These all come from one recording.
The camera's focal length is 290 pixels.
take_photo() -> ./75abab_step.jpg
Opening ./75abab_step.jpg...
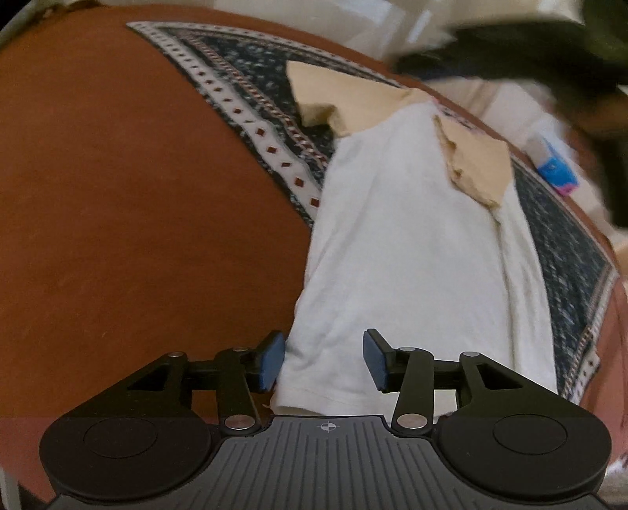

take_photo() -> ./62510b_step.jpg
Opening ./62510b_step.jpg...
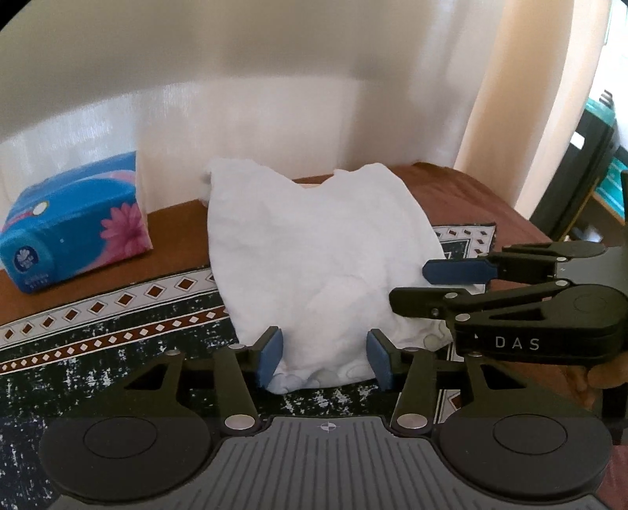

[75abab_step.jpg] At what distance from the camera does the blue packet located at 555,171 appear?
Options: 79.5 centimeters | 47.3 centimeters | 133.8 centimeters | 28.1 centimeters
47.3 centimeters
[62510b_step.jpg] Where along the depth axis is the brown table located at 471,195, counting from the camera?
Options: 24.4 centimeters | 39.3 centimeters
39.3 centimeters
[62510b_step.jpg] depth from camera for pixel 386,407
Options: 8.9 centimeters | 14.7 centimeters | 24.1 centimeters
14.7 centimeters
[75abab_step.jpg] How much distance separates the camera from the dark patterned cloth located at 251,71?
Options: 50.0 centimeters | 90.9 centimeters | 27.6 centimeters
27.6 centimeters
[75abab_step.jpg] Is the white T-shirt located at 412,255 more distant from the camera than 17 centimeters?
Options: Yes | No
Yes
